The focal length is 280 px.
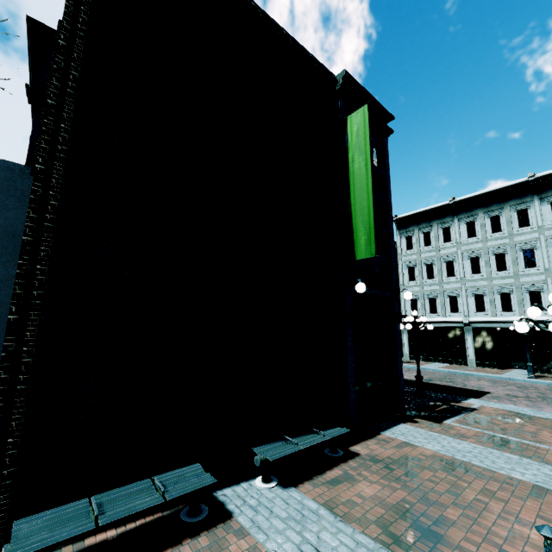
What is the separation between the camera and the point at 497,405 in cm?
1063

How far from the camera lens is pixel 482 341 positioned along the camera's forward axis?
68.7 ft

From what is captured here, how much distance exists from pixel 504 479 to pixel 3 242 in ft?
46.5

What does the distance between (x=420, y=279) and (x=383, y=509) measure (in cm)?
2351

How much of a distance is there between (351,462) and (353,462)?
1.7 inches

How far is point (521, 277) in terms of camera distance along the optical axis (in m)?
19.6

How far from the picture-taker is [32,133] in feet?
31.8

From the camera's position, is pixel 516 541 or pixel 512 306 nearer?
pixel 516 541

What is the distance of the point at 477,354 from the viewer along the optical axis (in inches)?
832

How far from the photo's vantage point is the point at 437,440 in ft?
24.0

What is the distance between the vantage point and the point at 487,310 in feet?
68.8

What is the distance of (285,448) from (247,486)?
92 cm

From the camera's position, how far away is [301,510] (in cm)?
447

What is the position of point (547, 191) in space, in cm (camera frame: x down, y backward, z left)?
(-583, -1914, -1881)

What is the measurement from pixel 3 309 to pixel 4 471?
680 cm

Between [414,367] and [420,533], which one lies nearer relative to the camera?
[420,533]

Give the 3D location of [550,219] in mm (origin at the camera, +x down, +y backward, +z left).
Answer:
(-3870, -18906, -18818)

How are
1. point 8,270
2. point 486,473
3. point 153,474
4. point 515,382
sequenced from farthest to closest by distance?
point 515,382 → point 8,270 → point 486,473 → point 153,474

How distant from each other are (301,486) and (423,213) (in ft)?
83.9

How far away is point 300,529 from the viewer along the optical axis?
13.3 feet

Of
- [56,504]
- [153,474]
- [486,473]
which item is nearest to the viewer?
[56,504]

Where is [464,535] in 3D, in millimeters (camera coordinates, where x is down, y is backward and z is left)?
(3771, -4016, -2742)
